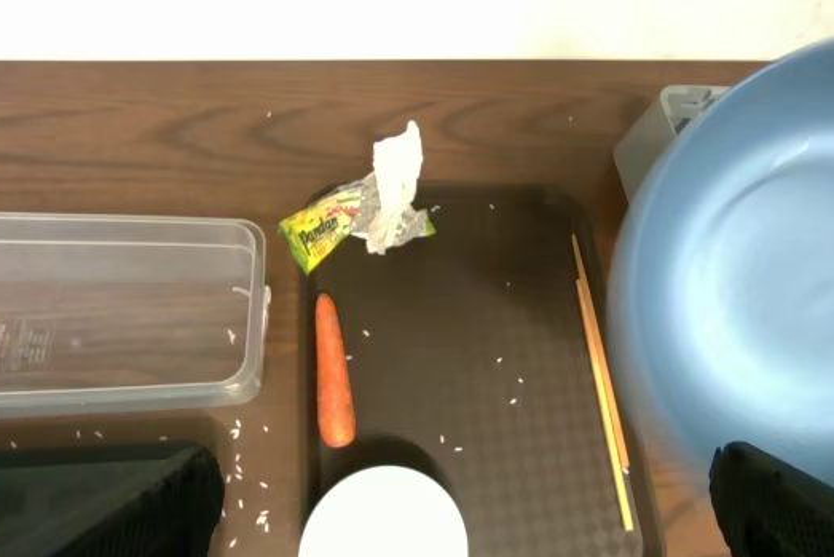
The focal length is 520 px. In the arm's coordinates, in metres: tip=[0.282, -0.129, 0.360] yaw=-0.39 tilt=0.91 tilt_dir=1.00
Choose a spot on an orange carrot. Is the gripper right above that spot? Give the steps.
Orange carrot: pixel (338, 425)
Going straight down, the gripper lands at: (366, 512)
Offset right in the image ≈ -0.028 m
Offset up in the image ≈ 0.064 m
Image right, in the arm's axes = (cos(yaw), sin(yaw)) = (cos(-0.39), sin(-0.39)) = (0.925, -0.380)
Image up, in the arm's axes = (-sin(yaw), cos(yaw)) = (0.380, 0.925)
Move = offset right × image right + offset up × image up = -0.028 × (0.925, -0.380) + 0.064 × (0.380, 0.925) = (-0.002, 0.070) m
Goal = tip + move = (0.282, -0.129) + (-0.002, 0.070) = (0.280, -0.059) m
Length of the move = √((-0.002)² + 0.070²) = 0.070 m
Lined up (within 0.02 m)? 0.070 ≥ 0.02, so no
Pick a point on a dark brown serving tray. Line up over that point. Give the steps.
Dark brown serving tray: pixel (461, 302)
Going straight down, the gripper lands at: (366, 512)
Offset right in the image ≈ 0.075 m
Offset up in the image ≈ 0.190 m
Image right, in the arm's axes = (cos(yaw), sin(yaw)) = (cos(-0.39), sin(-0.39)) = (0.925, -0.380)
Image up, in the arm's axes = (-sin(yaw), cos(yaw)) = (0.380, 0.925)
Move = offset right × image right + offset up × image up = 0.075 × (0.925, -0.380) + 0.190 × (0.380, 0.925) = (0.142, 0.147) m
Goal = tip + move = (0.282, -0.129) + (0.142, 0.147) = (0.424, 0.018) m
Length of the move = √(0.142² + 0.147²) = 0.204 m
Lined up before the move (within 0.02 m)? 0.204 ≥ 0.02, so no
